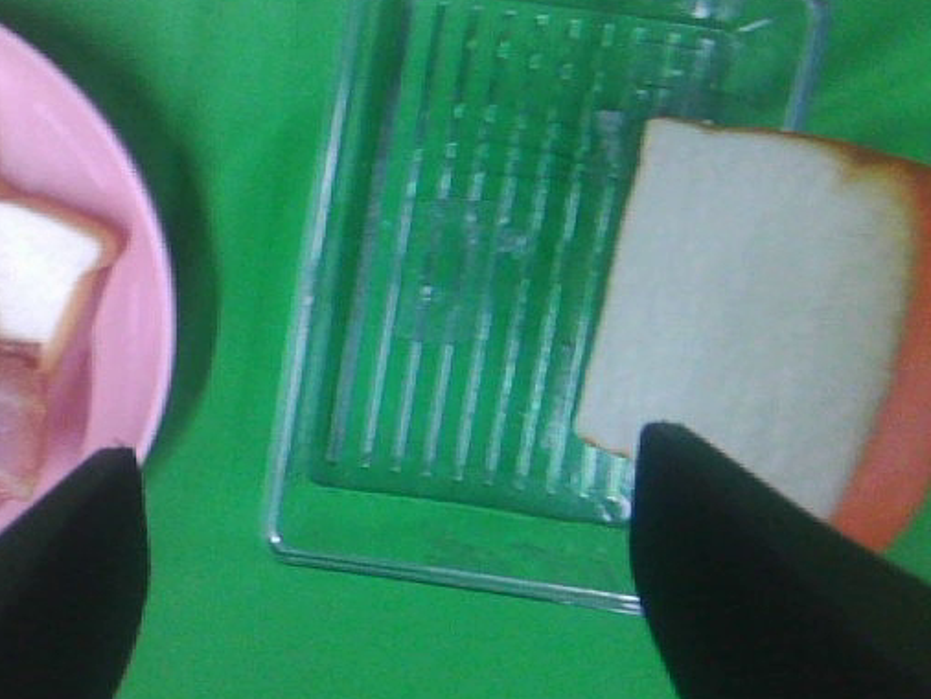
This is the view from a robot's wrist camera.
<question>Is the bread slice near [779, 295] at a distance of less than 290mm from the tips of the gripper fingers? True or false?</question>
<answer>true</answer>
